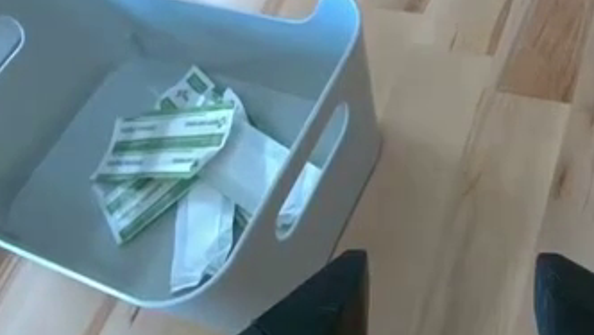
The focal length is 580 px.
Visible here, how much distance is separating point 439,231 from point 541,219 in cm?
4.6

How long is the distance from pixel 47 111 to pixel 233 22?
0.409 ft

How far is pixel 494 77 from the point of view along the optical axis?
28.6 centimetres

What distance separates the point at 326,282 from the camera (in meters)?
0.090

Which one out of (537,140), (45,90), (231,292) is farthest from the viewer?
(45,90)

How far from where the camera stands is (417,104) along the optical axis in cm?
29.3

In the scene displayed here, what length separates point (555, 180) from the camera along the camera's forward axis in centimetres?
24.7

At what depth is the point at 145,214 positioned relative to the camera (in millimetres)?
302

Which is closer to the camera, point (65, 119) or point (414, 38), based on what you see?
point (414, 38)

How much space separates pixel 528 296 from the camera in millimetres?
226

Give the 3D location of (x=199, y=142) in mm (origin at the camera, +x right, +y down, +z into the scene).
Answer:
(-45, -12, 292)

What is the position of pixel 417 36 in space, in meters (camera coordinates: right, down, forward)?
(0.067, -0.072, 0.315)

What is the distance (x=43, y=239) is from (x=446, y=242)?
0.203 metres

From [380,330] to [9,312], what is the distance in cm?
18.4

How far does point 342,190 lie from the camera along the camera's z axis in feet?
0.827

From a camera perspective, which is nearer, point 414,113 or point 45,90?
point 414,113

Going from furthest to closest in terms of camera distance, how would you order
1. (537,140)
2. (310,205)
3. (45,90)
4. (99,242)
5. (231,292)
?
(45,90)
(99,242)
(537,140)
(310,205)
(231,292)

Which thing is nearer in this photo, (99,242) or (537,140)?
(537,140)

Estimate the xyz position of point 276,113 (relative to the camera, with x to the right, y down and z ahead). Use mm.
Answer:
(-9, -28, 311)

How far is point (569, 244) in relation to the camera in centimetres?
23.0

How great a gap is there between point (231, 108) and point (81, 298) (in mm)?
116

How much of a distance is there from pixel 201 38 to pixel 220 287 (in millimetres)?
164

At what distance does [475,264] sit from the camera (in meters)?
0.240
